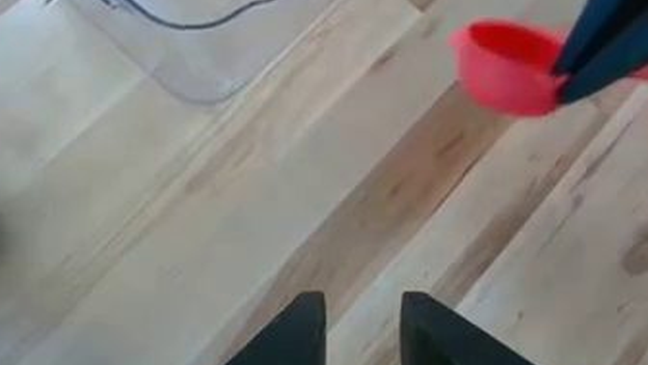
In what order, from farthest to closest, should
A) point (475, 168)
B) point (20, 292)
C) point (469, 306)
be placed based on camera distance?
point (475, 168), point (469, 306), point (20, 292)

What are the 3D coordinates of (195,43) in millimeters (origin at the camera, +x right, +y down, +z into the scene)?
(-78, -84, 381)

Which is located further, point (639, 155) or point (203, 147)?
point (639, 155)

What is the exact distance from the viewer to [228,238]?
1.146 ft

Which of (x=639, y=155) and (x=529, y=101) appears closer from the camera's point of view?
(x=529, y=101)

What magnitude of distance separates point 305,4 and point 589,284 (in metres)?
0.242

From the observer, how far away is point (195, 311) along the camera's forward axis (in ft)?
1.100

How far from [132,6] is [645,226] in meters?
0.340

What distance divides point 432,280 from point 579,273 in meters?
0.090

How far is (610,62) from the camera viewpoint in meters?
0.271

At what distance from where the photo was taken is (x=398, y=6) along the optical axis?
40.6cm

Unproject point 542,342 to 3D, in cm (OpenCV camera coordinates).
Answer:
(12.5, 9.2, 35.4)

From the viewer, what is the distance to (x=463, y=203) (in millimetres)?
372

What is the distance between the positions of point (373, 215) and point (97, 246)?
0.156 meters

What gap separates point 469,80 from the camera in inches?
12.00

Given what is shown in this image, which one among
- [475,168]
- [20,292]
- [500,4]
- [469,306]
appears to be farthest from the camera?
[500,4]

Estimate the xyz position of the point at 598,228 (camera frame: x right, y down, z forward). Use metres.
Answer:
(0.166, 0.028, 0.378)

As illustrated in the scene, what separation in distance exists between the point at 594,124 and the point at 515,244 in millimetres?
98

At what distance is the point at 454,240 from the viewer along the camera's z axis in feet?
1.197

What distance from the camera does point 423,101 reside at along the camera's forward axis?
0.389 m

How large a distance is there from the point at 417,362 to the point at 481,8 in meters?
0.360

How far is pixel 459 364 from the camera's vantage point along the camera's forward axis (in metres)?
0.077

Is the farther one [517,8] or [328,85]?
[517,8]
